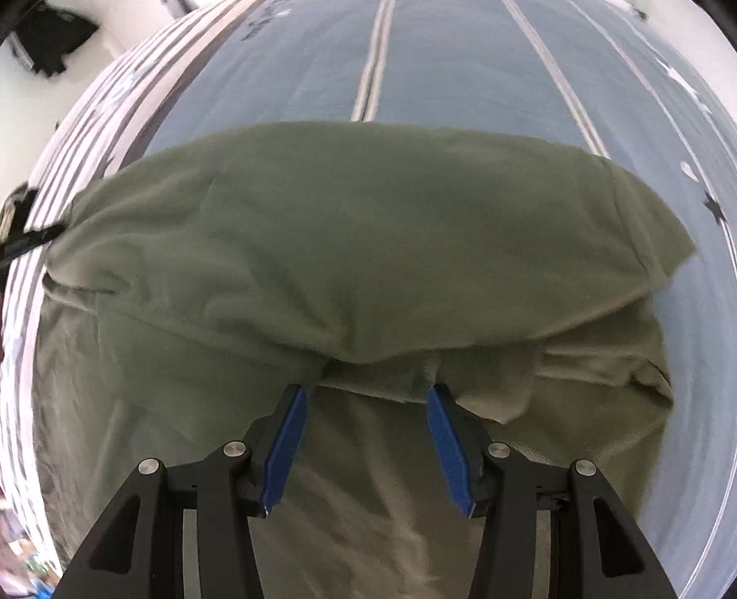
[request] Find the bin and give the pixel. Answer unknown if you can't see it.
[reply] unknown
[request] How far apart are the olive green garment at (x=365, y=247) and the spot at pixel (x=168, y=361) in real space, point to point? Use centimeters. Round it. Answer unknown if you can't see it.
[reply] around 11 cm
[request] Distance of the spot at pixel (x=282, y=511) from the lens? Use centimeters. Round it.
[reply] around 10 cm
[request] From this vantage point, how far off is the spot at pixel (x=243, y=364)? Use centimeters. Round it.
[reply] around 12 cm
